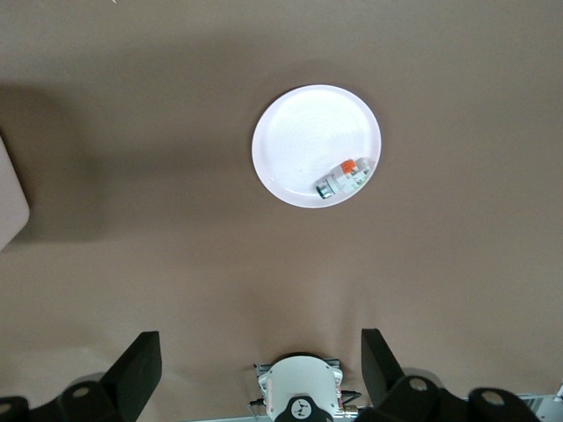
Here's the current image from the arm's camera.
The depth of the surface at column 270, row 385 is 72.6 centimeters.
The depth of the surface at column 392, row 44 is 43.8 centimeters.
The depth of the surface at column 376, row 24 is 42.6 centimeters.
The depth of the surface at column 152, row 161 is 50.8 centimeters.
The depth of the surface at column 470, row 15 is 42.3 centimeters.
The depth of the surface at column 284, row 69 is 45.0 centimeters.
